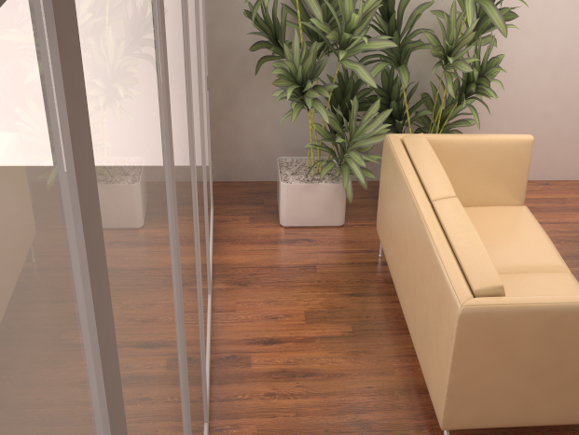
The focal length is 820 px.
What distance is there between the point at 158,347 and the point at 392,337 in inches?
115

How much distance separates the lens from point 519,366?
327 centimetres

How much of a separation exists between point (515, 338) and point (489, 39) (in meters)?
2.69

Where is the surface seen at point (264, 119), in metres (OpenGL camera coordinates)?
(-0.17, 0.67, -5.76)

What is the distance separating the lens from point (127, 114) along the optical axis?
3.83 feet

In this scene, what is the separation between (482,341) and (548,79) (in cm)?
311

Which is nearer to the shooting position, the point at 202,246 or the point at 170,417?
the point at 170,417

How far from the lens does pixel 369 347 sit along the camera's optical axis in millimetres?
4203

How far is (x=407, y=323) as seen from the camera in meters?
4.06

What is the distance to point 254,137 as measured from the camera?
19.1 feet

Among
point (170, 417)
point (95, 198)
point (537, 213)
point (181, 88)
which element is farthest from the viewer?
point (537, 213)

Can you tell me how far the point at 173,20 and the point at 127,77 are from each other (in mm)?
1056

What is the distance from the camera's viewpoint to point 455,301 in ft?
10.5

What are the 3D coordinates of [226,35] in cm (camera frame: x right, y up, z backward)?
(-40, 116, -548)

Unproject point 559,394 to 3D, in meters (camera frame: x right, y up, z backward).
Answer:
(1.14, -0.74, -3.35)

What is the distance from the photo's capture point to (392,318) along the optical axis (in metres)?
4.44

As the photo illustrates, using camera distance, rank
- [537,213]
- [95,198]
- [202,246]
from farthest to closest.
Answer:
[537,213] → [202,246] → [95,198]

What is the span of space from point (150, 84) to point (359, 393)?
8.73 ft

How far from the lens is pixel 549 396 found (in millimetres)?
3356

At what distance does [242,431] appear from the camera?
3632mm

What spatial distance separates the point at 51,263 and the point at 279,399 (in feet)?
10.8

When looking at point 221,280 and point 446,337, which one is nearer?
point 446,337

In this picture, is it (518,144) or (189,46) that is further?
(518,144)
